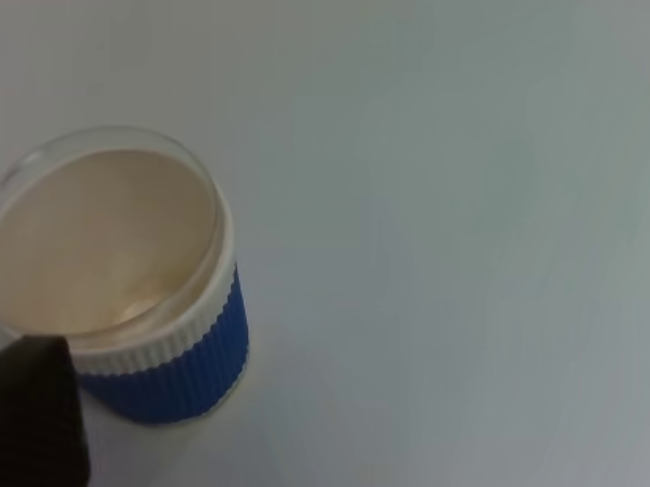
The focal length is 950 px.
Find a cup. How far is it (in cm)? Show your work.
Location: (102, 242)
Edges: (6, 172), (247, 353)
Span in pixels = √((247 - 6)² + (353 - 172)²) = 301 px
Actual span ≈ 10.4 cm
Depth = focal length × actual span / span in pixels = 950 × 10.4 / 301 = 32.8 cm
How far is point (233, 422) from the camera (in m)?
0.35
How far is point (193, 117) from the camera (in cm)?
43.4
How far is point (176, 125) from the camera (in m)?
0.43
